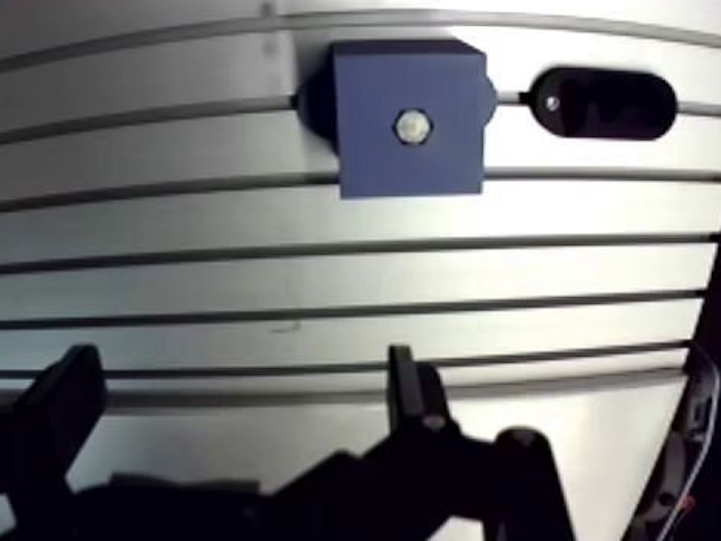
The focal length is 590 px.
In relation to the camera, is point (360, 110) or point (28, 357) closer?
point (360, 110)

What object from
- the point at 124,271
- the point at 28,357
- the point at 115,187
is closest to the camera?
the point at 115,187

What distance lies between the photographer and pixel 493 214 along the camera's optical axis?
1.268 feet

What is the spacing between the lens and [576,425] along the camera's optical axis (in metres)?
0.470

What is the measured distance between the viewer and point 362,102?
0.280 meters

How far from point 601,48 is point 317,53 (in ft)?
0.582

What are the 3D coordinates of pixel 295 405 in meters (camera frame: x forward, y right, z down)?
(0.447, -0.050, 0.104)

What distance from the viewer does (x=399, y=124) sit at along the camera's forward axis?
0.284m

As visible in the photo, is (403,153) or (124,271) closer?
(403,153)

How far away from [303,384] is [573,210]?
237mm

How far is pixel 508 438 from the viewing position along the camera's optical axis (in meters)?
0.118

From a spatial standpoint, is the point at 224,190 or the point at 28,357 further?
the point at 28,357

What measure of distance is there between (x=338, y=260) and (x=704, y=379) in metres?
0.344

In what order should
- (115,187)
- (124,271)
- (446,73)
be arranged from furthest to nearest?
(124,271), (115,187), (446,73)

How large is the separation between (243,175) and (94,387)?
0.233 meters

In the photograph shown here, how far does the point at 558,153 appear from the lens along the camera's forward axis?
367mm

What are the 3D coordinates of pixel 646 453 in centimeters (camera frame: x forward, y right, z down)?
(49.3, 27.1, 17.0)

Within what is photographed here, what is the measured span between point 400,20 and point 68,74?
20.9 centimetres

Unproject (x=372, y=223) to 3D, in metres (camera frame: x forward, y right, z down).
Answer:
(0.387, 0.008, -0.031)

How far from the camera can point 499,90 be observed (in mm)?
350

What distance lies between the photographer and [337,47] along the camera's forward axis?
29.9 centimetres

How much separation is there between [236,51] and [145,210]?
12.2 centimetres

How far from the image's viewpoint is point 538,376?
45.6 cm
